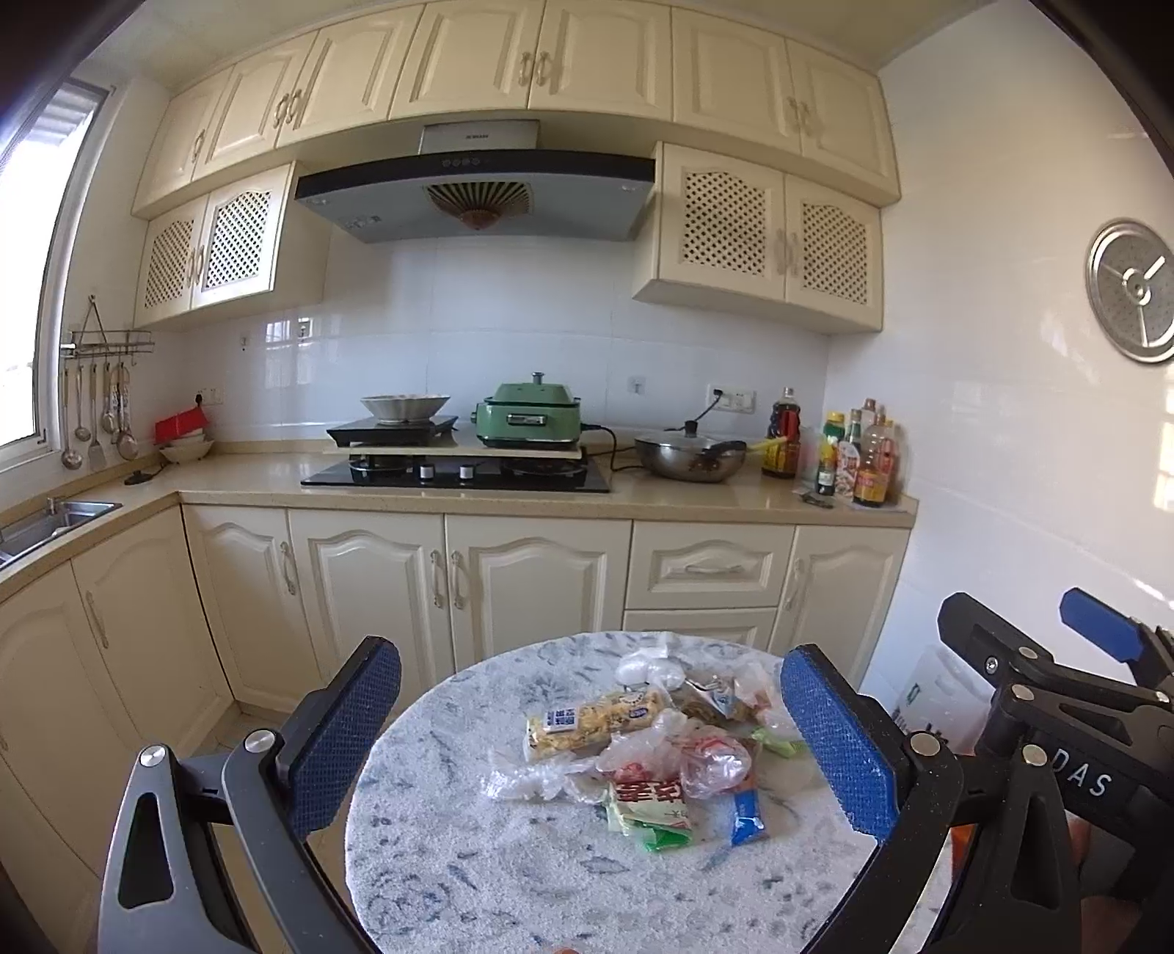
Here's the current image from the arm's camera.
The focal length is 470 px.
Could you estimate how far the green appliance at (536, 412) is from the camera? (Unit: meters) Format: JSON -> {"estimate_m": 1.01}
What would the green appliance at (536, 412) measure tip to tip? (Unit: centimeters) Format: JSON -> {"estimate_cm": 24}
